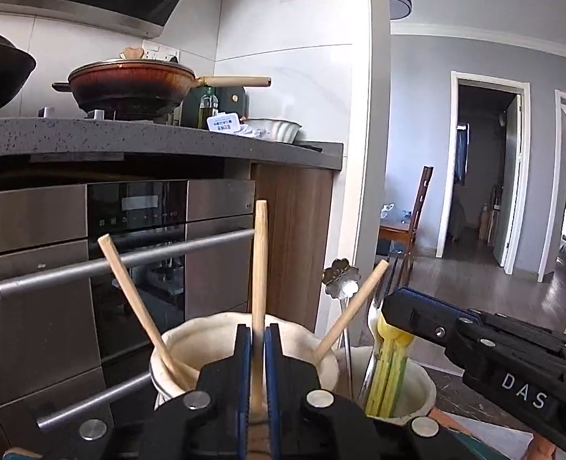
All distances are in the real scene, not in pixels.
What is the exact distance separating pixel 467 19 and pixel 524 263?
2722 mm

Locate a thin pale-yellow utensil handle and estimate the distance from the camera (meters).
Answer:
(394, 338), 0.210 meters

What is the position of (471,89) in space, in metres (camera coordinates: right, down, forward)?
(2.305, -1.731, 3.331)

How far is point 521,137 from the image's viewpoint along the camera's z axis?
9.514 feet

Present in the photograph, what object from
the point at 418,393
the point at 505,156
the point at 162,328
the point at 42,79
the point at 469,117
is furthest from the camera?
the point at 469,117

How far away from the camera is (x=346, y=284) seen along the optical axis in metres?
0.23

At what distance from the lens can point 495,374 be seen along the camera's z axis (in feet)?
0.32

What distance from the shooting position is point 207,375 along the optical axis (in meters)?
0.09

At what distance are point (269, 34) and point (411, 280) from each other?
6.919 ft

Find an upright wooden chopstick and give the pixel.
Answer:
(260, 251)

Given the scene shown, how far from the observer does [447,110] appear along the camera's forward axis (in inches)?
123.23

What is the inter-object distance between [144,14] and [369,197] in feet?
3.26

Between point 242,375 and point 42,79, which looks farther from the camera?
point 42,79

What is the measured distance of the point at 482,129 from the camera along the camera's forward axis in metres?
3.92

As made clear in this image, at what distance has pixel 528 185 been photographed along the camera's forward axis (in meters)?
2.86

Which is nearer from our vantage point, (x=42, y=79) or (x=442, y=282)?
(x=42, y=79)

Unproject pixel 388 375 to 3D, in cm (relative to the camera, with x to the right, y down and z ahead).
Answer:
(7.4, 9.7, 20.4)

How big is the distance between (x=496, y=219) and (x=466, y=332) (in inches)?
188.99

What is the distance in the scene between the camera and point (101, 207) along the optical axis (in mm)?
423
